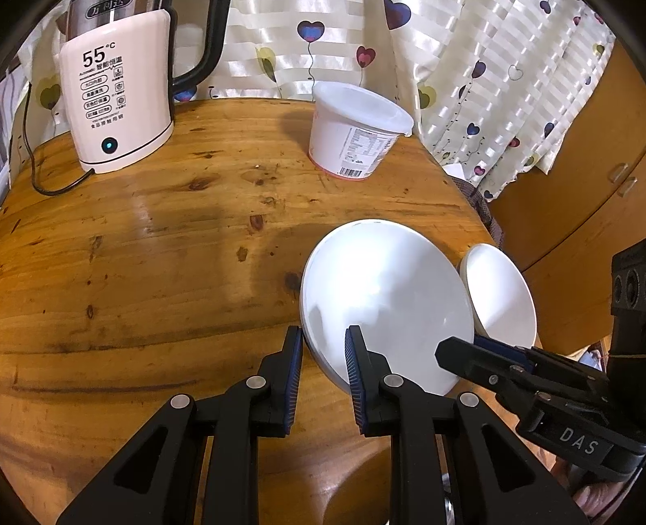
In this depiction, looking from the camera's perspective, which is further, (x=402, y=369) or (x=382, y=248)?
(x=382, y=248)

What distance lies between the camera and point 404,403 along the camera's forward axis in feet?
0.213

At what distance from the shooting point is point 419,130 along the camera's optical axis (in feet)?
1.396

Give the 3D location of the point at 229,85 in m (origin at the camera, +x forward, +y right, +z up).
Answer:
(0.313, -0.151, 0.291)

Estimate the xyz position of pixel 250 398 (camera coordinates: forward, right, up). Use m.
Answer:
(0.068, -0.023, -0.043)

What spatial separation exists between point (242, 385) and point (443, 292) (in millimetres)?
138

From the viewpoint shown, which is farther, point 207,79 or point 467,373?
point 207,79

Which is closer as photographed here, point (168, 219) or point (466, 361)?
point (466, 361)

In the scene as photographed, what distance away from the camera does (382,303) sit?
6.65 inches

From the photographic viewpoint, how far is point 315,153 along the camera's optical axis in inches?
10.71

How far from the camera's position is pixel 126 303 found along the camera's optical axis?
0.472ft

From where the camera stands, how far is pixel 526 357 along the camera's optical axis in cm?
10.7

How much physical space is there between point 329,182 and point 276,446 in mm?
258

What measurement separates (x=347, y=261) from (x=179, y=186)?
0.607ft

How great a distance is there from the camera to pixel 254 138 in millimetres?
284

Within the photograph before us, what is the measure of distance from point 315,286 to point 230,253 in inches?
3.59

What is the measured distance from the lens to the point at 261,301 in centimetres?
18.0

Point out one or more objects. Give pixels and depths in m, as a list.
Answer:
- round wooden table (159,261): 0.170 m
